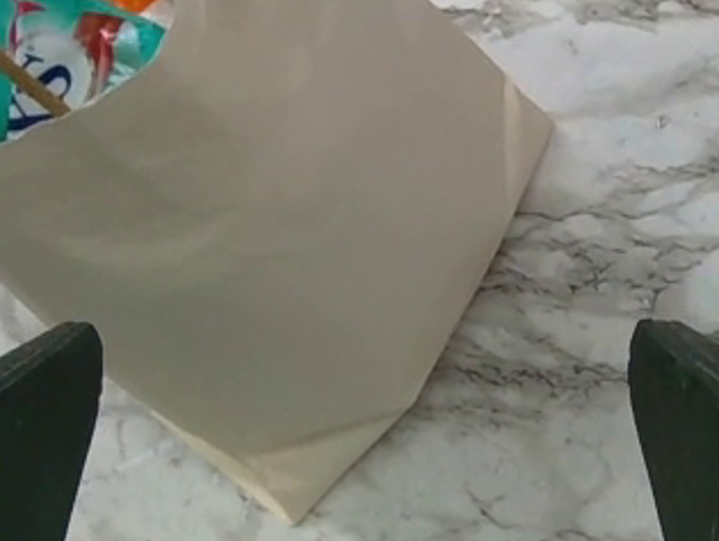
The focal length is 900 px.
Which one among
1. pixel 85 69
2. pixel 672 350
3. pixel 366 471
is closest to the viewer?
pixel 672 350

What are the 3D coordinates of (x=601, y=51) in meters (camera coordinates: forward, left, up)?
(0.507, -0.140, 0.127)

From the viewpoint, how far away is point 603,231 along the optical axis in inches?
18.07

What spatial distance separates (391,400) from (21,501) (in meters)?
0.320

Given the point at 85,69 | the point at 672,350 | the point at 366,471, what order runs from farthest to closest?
the point at 366,471
the point at 85,69
the point at 672,350

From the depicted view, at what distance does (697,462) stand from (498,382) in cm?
33.5

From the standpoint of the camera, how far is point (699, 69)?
1.563 ft

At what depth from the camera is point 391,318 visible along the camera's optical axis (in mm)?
406

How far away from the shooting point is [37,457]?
0.125m

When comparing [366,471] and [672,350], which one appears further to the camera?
[366,471]

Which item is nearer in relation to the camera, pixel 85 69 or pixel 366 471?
pixel 85 69

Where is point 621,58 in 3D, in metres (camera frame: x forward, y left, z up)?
(0.500, -0.150, 0.121)

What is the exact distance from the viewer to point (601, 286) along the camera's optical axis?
447mm

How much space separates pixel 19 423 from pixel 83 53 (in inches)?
10.03

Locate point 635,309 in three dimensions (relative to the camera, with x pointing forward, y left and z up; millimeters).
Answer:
(435, -135, -19)

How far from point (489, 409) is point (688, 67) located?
0.217 metres

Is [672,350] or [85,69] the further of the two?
[85,69]

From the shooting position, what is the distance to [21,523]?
0.120 m

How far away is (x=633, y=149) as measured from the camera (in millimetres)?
472

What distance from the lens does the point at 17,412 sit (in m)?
0.118

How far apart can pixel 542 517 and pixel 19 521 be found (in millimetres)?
329

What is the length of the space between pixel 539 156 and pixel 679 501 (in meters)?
0.379

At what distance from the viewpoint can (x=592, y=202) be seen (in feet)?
1.537
